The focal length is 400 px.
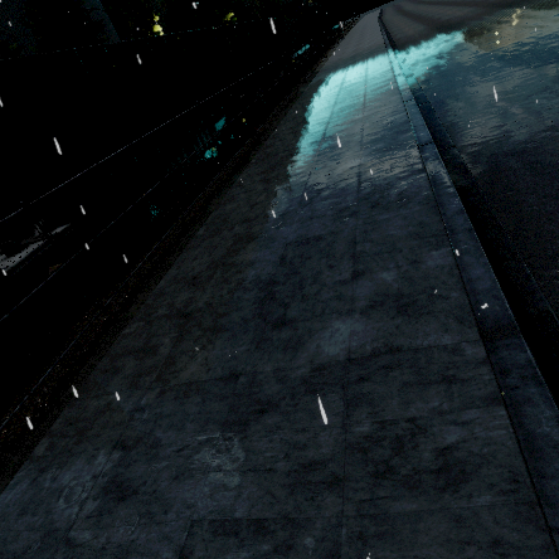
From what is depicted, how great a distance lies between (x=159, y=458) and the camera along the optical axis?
3946mm

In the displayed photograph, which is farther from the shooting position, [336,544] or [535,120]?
[535,120]

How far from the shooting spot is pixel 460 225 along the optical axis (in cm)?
530

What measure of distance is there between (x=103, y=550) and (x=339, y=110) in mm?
14889

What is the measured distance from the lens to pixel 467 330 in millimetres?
3796

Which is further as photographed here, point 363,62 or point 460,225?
point 363,62

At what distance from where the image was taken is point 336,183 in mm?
8499

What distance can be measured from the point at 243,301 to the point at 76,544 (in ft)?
10.7

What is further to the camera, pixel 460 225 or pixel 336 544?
pixel 460 225

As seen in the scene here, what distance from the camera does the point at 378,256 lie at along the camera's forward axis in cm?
549

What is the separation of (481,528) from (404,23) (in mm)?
52276

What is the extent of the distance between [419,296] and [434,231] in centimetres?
145

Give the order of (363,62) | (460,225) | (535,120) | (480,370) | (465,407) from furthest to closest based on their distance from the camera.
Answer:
(363,62) → (535,120) → (460,225) → (480,370) → (465,407)

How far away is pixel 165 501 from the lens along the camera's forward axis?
3512mm

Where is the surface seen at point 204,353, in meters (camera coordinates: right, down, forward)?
(-0.94, 0.93, 5.13)

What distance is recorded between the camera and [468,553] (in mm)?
2382

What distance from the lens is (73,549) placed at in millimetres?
3473

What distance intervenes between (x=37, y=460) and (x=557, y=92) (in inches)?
465

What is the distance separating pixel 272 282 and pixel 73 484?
335 cm

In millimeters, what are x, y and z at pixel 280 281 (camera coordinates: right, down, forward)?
(13, 25, 5922)

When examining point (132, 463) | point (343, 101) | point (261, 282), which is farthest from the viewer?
point (343, 101)

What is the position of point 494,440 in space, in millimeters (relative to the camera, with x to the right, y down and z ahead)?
(1547, 1155, 2863)

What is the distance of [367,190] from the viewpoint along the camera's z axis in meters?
7.55
